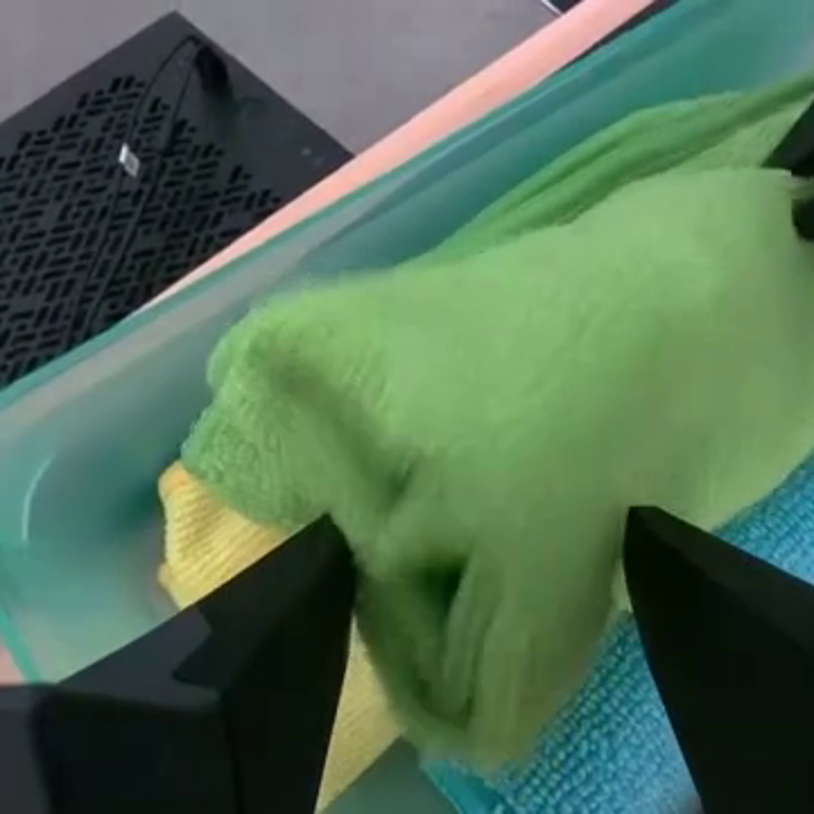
> Tell me whether the green towel at <616, 358> is above or below the gripper axis in the wrist view, and how far.
up: 24 mm
> How far apart sideways are the gripper tips and the green towel at <616, 358>, and in what direction?
right: 21 mm
> How far ahead of your fingertips is the green towel at <616, 358>, counting only the way the gripper faces?
~16 mm
